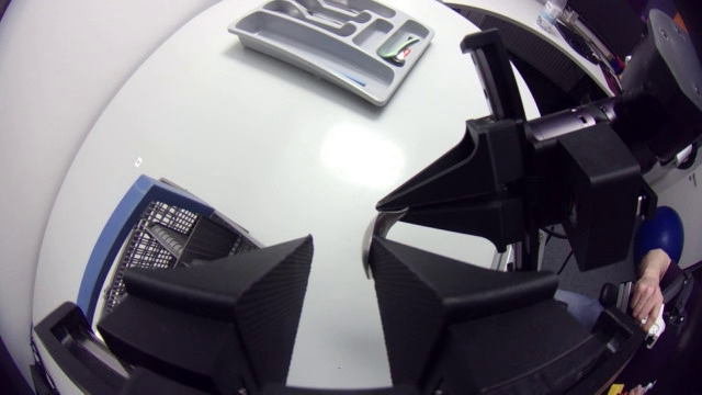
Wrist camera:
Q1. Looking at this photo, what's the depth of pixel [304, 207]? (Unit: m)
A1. ~0.335m

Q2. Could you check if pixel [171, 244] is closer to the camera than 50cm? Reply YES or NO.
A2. YES

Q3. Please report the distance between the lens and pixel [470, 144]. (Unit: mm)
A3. ~122mm

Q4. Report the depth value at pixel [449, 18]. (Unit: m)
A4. ~0.550m

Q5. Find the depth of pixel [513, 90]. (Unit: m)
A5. ~0.097m

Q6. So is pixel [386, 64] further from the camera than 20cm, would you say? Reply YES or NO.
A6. YES

